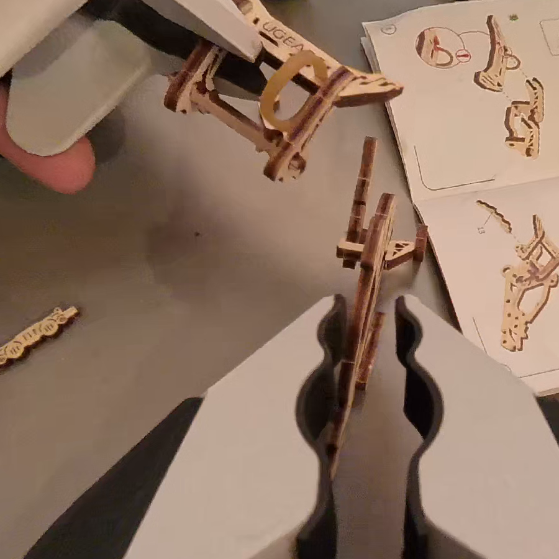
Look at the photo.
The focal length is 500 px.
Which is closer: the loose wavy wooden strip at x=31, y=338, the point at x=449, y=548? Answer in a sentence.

The point at x=449, y=548 is closer.

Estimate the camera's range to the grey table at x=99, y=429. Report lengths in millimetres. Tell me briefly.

Roughly 172 millimeters.

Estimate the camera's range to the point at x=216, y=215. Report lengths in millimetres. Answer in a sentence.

Its depth is about 206 millimeters.

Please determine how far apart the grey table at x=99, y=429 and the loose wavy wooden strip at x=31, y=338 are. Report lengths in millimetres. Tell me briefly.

39 millimeters

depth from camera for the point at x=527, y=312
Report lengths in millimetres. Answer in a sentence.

It's 167 millimeters away.

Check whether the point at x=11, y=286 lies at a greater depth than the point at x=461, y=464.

Yep

